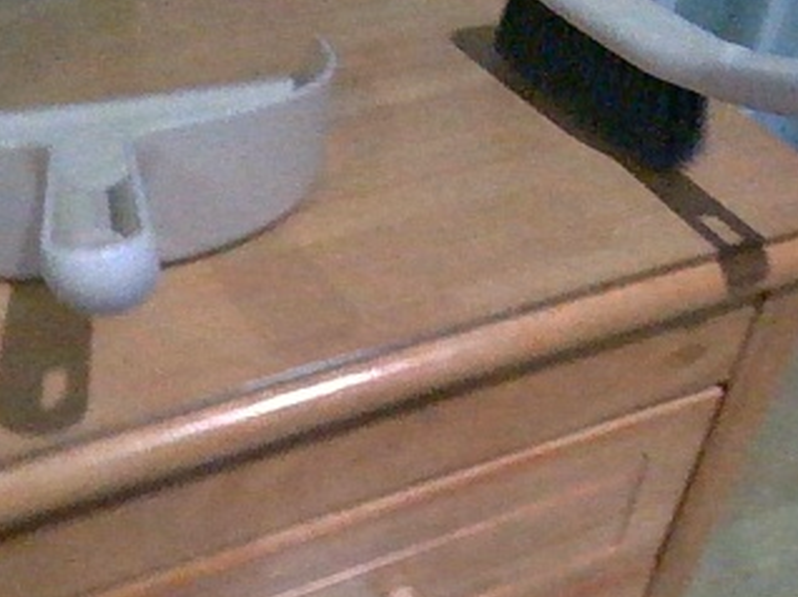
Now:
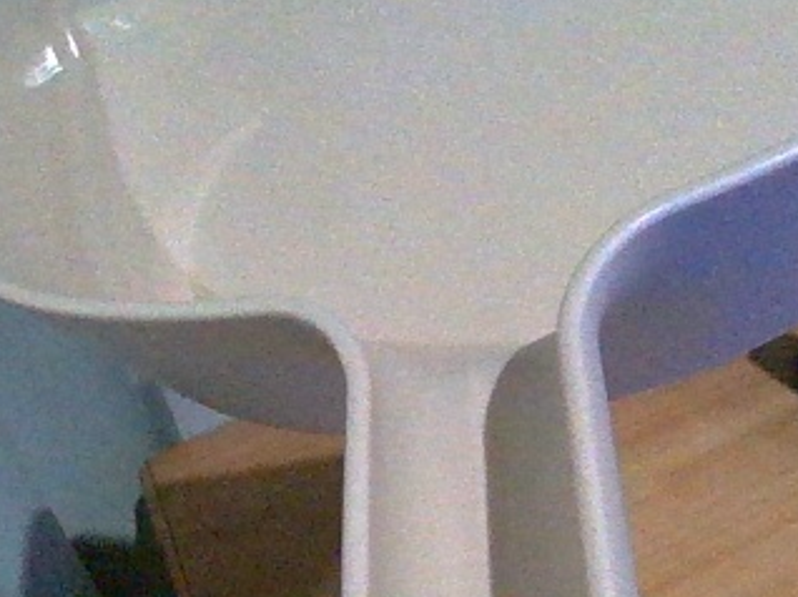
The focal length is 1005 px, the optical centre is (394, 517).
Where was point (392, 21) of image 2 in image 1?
out of view
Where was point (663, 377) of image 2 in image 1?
moved
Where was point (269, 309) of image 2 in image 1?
moved
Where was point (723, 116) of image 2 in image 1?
out of view
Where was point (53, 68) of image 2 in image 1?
out of view
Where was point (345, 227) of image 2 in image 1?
out of view
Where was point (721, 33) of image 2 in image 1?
out of view
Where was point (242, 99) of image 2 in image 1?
out of view
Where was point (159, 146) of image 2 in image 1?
out of view
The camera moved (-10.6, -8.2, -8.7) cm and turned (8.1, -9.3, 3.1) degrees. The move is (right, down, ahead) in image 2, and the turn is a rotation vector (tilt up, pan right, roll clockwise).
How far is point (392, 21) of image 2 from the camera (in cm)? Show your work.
Match in image 1: out of view, so can't triangulate
Depth by eye ≈ 23.3 cm
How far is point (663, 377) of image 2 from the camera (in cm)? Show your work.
Match in image 1: it moved, so can't triangulate
Depth by eye ≈ 13.4 cm
